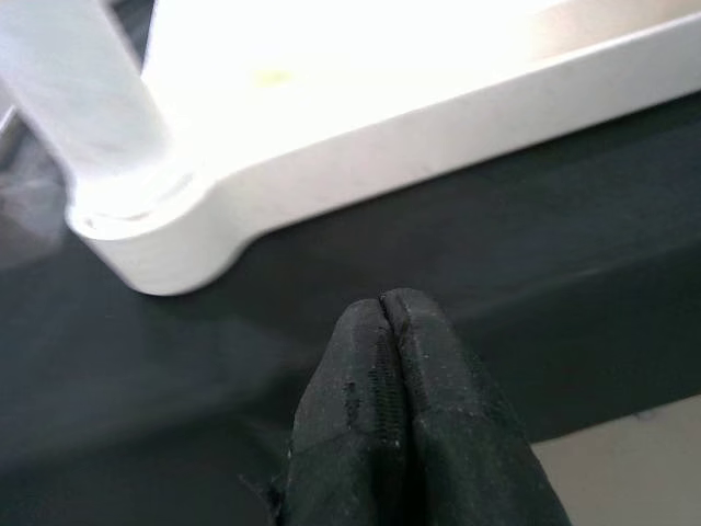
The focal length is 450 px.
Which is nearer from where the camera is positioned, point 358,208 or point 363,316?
point 363,316

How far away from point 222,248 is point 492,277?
0.132 m

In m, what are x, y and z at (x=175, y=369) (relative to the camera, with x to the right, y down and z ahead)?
(-0.079, 0.048, 0.197)

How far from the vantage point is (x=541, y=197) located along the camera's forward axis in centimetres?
22.2

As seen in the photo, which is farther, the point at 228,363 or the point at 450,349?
the point at 228,363

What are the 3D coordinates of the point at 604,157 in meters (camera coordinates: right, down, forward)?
(0.130, -0.054, 0.231)

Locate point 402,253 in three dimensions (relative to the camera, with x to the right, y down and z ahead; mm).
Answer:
(23, -4, 211)

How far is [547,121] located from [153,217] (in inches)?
8.04

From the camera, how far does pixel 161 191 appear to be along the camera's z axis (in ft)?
0.675

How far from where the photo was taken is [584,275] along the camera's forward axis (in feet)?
0.635

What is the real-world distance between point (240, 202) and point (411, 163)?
0.290ft

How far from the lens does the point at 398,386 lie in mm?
68

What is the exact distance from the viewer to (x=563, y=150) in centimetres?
23.7

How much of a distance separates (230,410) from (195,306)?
5.5cm

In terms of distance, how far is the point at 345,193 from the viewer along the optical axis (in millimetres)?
227

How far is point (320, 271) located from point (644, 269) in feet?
0.482

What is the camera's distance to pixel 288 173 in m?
0.221

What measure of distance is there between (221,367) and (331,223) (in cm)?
8.8

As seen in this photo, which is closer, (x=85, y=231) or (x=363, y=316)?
(x=363, y=316)

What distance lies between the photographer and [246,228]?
0.756 ft

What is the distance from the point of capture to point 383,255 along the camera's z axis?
212 millimetres
